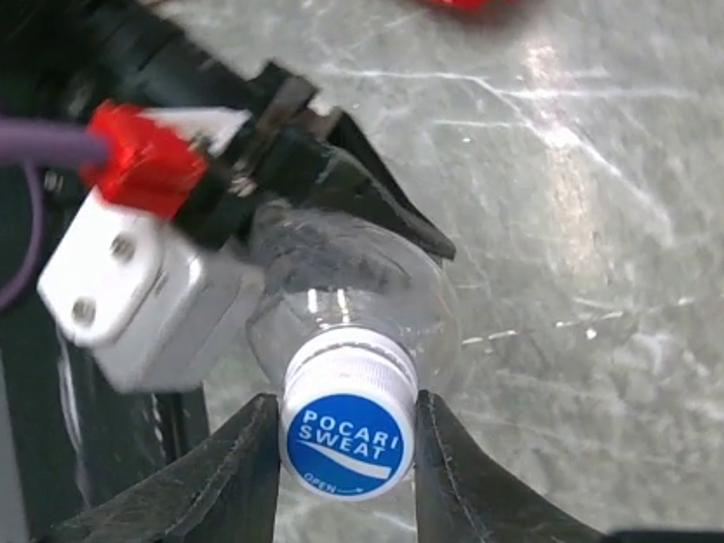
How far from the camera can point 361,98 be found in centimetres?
45.9

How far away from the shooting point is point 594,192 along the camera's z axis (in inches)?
16.39

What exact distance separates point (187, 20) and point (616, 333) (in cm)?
36.1

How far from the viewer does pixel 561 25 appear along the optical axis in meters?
0.433

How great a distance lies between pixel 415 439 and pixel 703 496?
0.322 meters

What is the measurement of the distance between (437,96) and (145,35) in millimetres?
255

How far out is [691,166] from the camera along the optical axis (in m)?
0.405

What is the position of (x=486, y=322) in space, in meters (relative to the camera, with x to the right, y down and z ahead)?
(0.077, 0.032, 0.422)

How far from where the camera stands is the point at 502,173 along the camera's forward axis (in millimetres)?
431

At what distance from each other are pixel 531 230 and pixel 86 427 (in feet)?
1.093

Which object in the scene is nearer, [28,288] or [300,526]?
[300,526]

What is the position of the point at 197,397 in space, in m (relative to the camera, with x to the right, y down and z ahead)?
(-0.113, 0.087, 0.466)

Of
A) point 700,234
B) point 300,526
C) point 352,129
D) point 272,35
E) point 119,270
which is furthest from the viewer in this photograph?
point 272,35

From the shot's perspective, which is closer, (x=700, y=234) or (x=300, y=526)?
(x=700, y=234)

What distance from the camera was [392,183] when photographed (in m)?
0.283

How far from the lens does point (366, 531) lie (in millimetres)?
425

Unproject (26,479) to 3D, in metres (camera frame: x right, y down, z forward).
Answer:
(-0.242, 0.150, 0.484)

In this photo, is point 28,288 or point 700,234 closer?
point 700,234

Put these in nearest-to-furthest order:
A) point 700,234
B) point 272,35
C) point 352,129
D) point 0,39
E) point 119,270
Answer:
1. point 119,270
2. point 0,39
3. point 352,129
4. point 700,234
5. point 272,35

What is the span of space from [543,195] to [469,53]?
0.104m

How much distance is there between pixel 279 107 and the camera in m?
0.209

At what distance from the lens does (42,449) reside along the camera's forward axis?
0.483 meters
